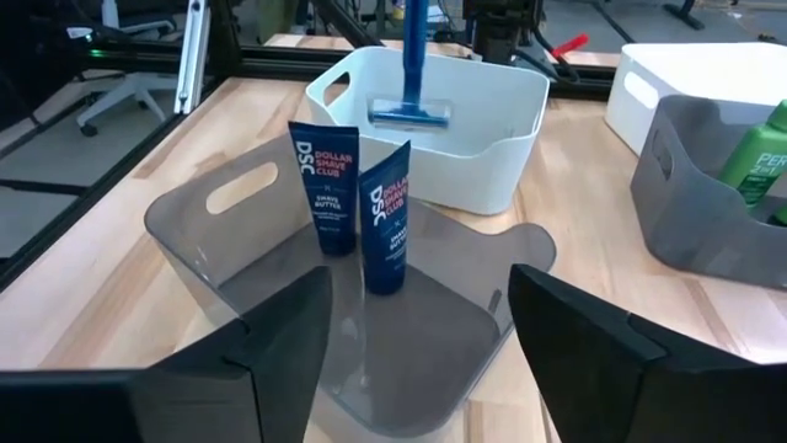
<question>Would the horizontal pixel coordinate of the centre be smaller than that of the grey bin near column 708, row 239?</question>
<answer>yes</answer>
<question>If the grey bin near column 708, row 239 were pushed a little toward the left edge of the frame, would it get farther from the centre?</question>
<answer>no</answer>
